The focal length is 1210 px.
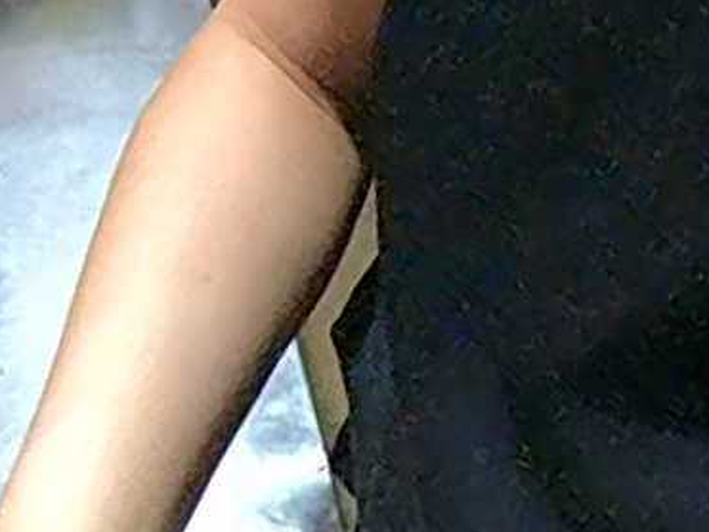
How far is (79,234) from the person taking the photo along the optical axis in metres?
0.81

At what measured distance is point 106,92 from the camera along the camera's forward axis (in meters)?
0.89

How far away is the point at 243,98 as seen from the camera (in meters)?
0.37

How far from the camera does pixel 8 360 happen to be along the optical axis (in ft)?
2.44

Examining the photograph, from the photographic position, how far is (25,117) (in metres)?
0.85

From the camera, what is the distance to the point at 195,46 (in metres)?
0.40

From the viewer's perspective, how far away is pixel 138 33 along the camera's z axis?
36.16 inches

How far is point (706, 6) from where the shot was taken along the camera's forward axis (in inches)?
12.01

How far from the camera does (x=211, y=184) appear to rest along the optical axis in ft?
1.18
